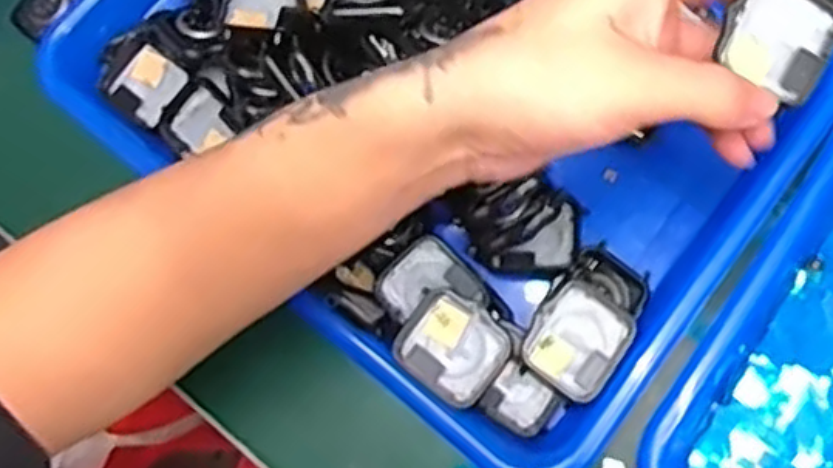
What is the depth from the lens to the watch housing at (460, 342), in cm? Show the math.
Opposite edges: (410, 315), (494, 379)
Real size across the line of sight ~ 4.4 cm
Size in pixels = sqrt((494 - 410)**2 + (379 - 315)**2) = 106 px
Focal length ~ 900 px
Distance from the camera = focal length * real size / size in pixels = 900 * 4.4 / 106 = 37.4 cm
